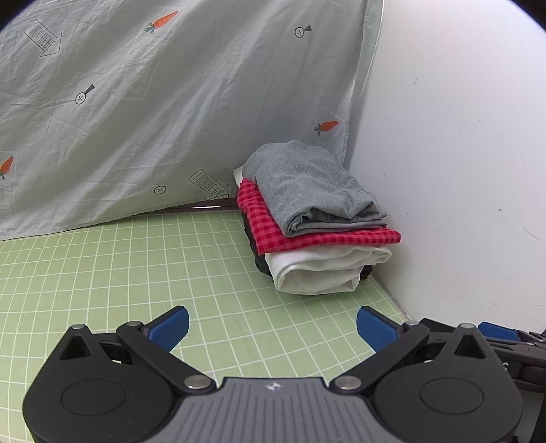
The distance from the camera to the green grid mat seen at (137, 273) is 42.9 cm.
The range from the camera to the white wall seen at (461, 153) is 33.8 cm.
The vector from the green grid mat seen at (137, 273) to the grey garment seen at (307, 184) has a length of 34.5 cm.
Looking through the camera, point (89, 174) is about 44.7 cm away.
In this image, the depth of point (374, 89) is roughly 49.1 cm.
In the comparison between point (317, 130) and the grey garment seen at (307, 184), the closer to the camera is the grey garment seen at (307, 184).
The distance between the lens and point (77, 334) is 7.2 cm.
Measured point to point, point (179, 111) and the white wall seen at (461, 153) are 54.9 cm apart.
